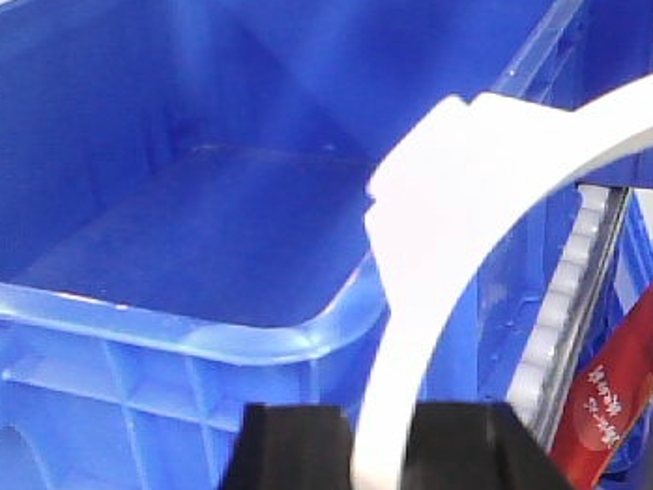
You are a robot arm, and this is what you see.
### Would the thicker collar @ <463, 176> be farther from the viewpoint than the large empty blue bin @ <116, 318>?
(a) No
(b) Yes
(a)

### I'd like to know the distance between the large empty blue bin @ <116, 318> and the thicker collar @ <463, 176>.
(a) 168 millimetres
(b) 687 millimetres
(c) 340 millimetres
(a)

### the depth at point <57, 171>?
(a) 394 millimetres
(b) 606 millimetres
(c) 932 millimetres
(b)

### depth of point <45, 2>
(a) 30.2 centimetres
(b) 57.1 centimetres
(b)

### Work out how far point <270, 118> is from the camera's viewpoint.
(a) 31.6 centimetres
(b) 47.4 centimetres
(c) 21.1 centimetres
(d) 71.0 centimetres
(d)

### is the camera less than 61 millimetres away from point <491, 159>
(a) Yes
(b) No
(b)

